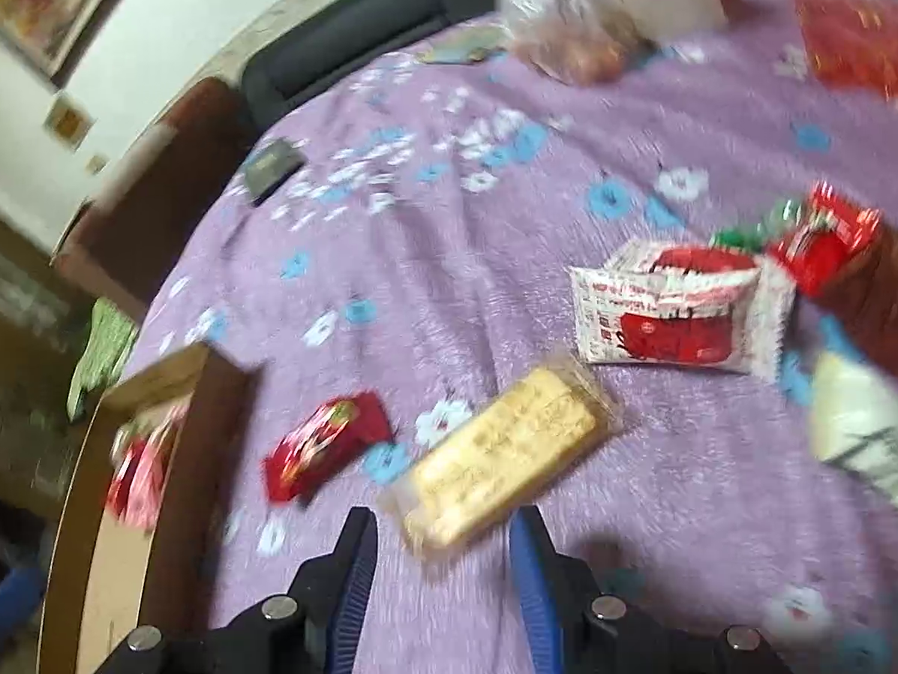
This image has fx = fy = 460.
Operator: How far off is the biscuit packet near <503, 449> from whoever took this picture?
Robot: roughly 15.5 cm
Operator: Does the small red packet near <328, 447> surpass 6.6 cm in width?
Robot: no
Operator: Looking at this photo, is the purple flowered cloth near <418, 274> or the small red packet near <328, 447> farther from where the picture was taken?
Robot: the purple flowered cloth
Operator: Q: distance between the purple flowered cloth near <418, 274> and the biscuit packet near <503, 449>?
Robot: roughly 11.6 cm
